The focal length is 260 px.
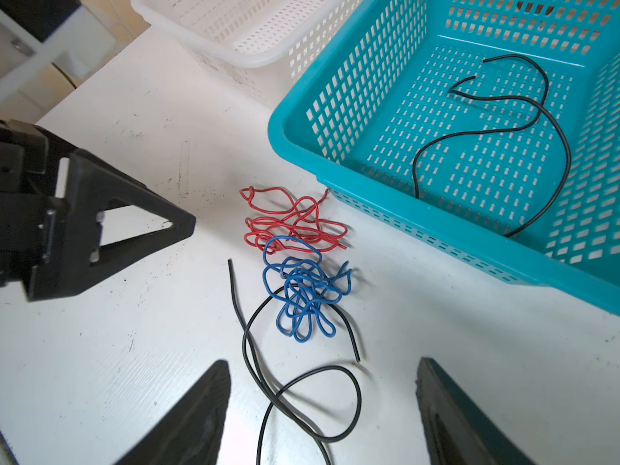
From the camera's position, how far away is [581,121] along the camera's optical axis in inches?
10.21

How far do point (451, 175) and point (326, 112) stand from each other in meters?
0.146

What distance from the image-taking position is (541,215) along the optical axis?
23.3 cm

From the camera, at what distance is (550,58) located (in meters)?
0.301

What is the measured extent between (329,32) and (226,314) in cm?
30.1

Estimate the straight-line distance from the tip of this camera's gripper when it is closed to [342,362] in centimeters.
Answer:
14.1

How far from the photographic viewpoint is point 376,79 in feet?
0.945

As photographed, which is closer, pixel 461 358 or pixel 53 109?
pixel 461 358

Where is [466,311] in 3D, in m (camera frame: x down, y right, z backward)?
(0.064, 0.135, -0.221)

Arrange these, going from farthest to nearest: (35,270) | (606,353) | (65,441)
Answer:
(65,441) → (606,353) → (35,270)

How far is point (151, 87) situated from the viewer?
1.429 feet

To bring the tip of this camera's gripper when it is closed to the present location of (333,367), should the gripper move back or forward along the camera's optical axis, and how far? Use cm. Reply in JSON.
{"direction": "forward", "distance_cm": 12.5}

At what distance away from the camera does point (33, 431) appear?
25.1cm

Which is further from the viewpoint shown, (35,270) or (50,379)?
(50,379)

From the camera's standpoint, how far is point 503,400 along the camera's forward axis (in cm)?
19.3

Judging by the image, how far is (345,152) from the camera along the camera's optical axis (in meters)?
0.285

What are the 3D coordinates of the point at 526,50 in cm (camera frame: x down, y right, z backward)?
(-21.3, 27.1, -31.2)

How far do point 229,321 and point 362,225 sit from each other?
0.521 feet

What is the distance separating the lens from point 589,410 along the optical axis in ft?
0.595

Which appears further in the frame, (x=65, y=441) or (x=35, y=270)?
(x=65, y=441)

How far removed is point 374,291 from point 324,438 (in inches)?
4.50

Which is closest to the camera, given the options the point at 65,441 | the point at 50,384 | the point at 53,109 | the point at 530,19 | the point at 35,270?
the point at 35,270

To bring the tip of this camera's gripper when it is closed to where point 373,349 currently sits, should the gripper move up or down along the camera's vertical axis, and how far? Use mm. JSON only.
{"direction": "down", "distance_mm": 45}

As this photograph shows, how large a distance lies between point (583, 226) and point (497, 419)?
151 millimetres

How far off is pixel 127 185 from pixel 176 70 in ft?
1.249

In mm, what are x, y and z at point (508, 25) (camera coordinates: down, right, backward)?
(-237, 244, -305)

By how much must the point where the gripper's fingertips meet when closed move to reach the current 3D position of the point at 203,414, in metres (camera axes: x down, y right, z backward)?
(0.002, -0.036, 0.016)
